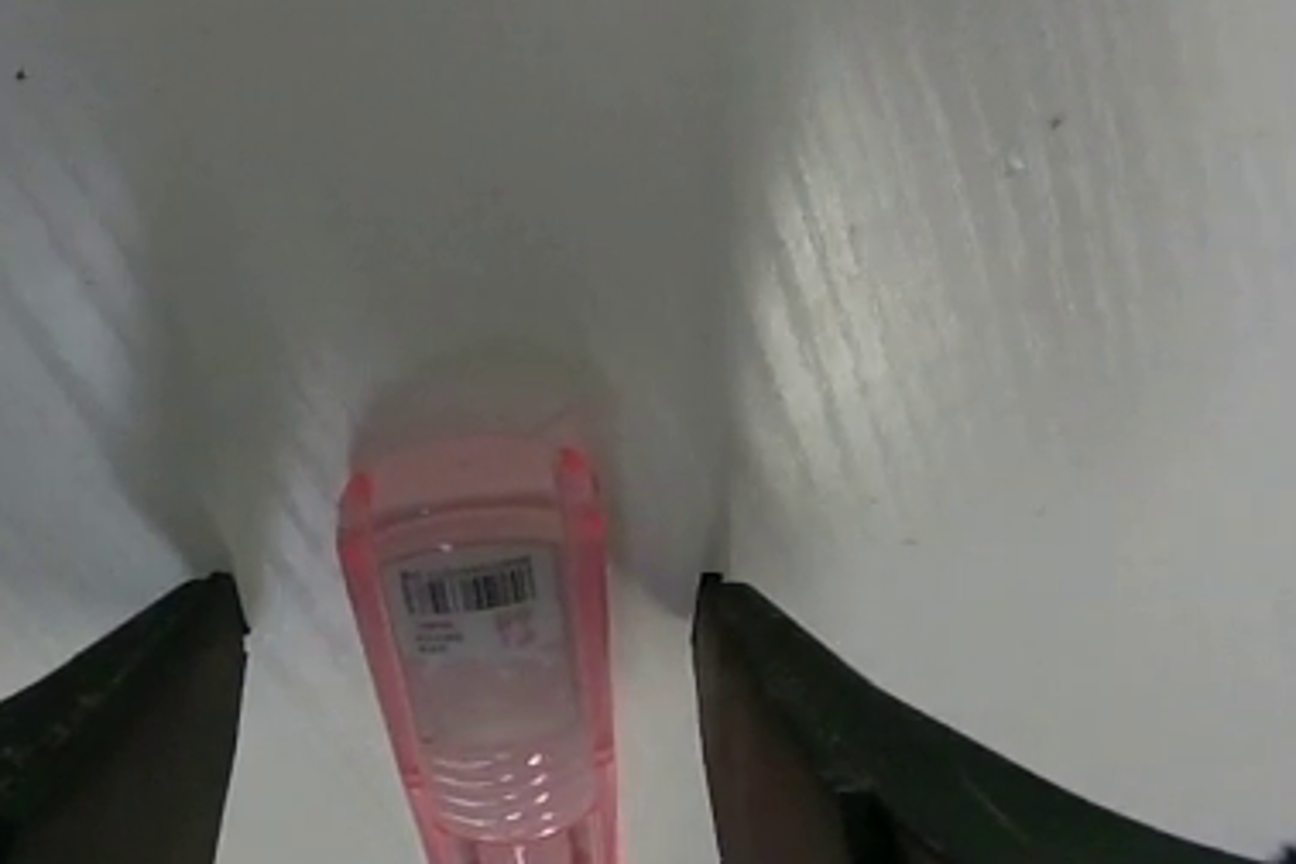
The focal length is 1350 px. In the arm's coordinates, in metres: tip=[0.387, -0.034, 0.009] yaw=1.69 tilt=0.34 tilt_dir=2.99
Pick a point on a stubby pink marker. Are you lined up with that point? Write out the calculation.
Stubby pink marker: at (468, 536)
Going straight down, the gripper lands at: (463, 603)
Gap right in the image ≈ 0.001 m
Gap up in the image ≈ 0.017 m
Image right, in the arm's axes = (cos(yaw), sin(yaw)) = (cos(1.69), sin(1.69)) = (-0.119, 0.993)
Image up, in the arm's axes = (-sin(yaw), cos(yaw)) = (-0.993, -0.119)
Move = gap right * image right + gap up * image up = 0.001 * (-0.119, 0.993) + 0.017 * (-0.993, -0.119) = (-0.017, -0.001) m
New position = tip + move = (0.387, -0.034) + (-0.017, -0.001) = (0.370, -0.035) m
Length of the move = sqrt((-0.017)^2 + (-0.001)^2) = 0.017 m
Lined up (within 0.02 m)? 0.017 < 0.02, so yes
